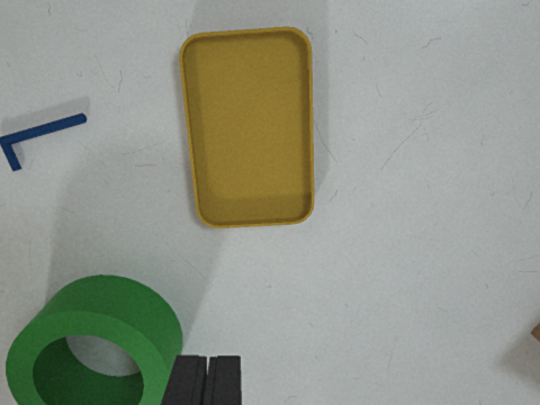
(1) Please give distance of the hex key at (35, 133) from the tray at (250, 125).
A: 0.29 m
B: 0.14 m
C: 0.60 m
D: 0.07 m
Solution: B
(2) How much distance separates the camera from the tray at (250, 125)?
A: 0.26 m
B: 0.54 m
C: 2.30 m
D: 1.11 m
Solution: A
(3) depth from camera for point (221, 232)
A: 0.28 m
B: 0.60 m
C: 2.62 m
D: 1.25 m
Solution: A
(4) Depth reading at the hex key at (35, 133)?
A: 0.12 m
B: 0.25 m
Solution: B
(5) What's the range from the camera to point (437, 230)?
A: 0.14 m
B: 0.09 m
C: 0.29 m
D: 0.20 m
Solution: C
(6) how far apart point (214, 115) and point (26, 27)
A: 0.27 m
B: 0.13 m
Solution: B
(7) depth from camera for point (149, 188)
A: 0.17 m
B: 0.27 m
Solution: B
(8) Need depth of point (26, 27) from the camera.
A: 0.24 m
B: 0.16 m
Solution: A
